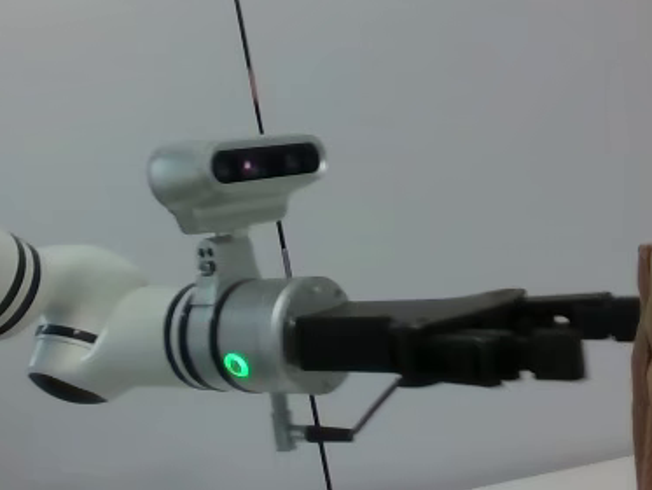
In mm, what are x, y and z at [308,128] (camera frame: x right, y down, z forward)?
(-14, -91, 830)

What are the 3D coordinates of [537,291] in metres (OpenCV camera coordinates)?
(0.169, 0.037, 0.864)

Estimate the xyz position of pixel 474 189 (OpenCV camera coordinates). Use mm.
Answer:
(118, -44, 852)

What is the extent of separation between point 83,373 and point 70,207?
0.900 ft

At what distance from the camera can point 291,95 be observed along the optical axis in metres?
0.83

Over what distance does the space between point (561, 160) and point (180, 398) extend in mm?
357

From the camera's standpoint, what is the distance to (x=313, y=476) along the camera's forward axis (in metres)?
0.84

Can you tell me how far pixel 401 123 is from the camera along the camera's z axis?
840 mm

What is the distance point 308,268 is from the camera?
2.746ft

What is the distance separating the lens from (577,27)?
0.85m

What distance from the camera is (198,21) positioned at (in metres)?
0.81

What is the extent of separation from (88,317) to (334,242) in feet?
1.02

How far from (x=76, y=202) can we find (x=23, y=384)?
0.476ft

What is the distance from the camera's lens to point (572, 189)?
0.86m

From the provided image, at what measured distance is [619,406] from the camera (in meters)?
0.88

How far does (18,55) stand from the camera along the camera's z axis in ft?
2.59

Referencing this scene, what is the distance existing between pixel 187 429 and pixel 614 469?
1.080 feet

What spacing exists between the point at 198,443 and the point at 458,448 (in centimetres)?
20.9
